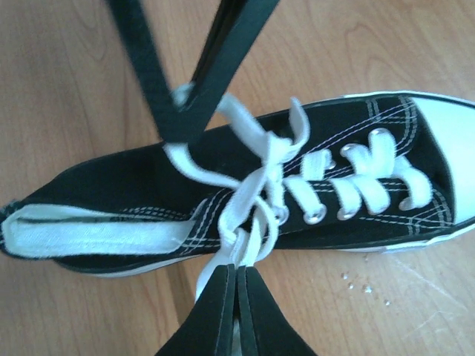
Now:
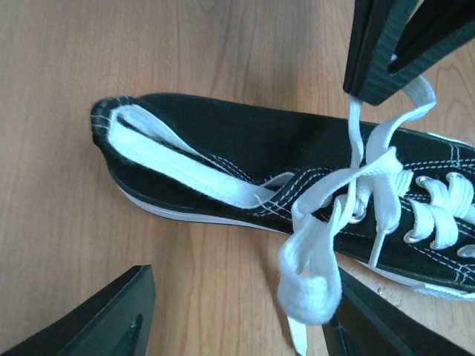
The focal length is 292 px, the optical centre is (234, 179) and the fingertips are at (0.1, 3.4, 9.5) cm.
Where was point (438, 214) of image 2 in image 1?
[360, 183]
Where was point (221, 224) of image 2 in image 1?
[169, 264]
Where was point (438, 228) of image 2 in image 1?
[365, 197]
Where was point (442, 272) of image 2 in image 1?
[394, 231]
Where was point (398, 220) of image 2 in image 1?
[321, 205]
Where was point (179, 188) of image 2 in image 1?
[106, 257]
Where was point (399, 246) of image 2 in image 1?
[341, 224]
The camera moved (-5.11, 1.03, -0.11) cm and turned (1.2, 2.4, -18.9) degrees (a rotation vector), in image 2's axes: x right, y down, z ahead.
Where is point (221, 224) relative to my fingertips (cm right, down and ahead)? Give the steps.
Same point in image 1: (169, 264)
Lens distortion: small
With the camera's turn undone = (169, 264) rotated by (-1.2, -2.4, 18.9) degrees = (130, 243)
Disparity in x = 130 - 221 = -91 px
Pixels from centre = 130 - 234 = -104 px
Depth = (focal length · move right - pixels from centre · move ahead) / disparity = (292 · (-5.11) - (-104) · (-0.11)) / (-91) = (-1492.12 - 11.44) / (-91) = -1503.56 / (-91) = 16.5 cm
Right of the camera = (x - centre x) · depth / focal length = (221 - 234) · 16.5 / 292 = -0.7 cm
Down from the camera = (y - centre y) · depth / focal length = (224 - 179) · 16.5 / 292 = 2.5 cm
From the fingertips = (right, down, depth) - fingertips = (-0.7, 2.5, 16.5) - (0.1, 3.4, 9.5) = (-0.8, -0.9, 7.0) cm
Would the fingertips close on that exact spot? no
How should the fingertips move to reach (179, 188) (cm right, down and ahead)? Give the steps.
Same point in image 1: (106, 257)
Lens distortion: small
With the camera's turn undone = (106, 257) rotated by (-1.2, -2.4, 18.9) degrees = (71, 216)
Disparity in x = 71 - 179 = -108 px
Pixels from centre = 71 - 234 = -163 px
Depth = (focal length · move right - pixels from centre · move ahead) / disparity = (292 · (-5.11) - (-163) · (-0.11)) / (-108) = (-1492.12 - 17.93) / (-108) = -1510.05 / (-108) = 14.0 cm
Right of the camera = (x - centre x) · depth / focal length = (179 - 234) · 14.0 / 292 = -2.6 cm
Down from the camera = (y - centre y) · depth / focal length = (188 - 179) · 14.0 / 292 = 0.4 cm
From the fingertips = (right, down, depth) - fingertips = (-2.6, 0.4, 14.0) - (0.1, 3.4, 9.5) = (-2.7, -3.0, 4.5) cm
Would the fingertips close on that exact spot? no
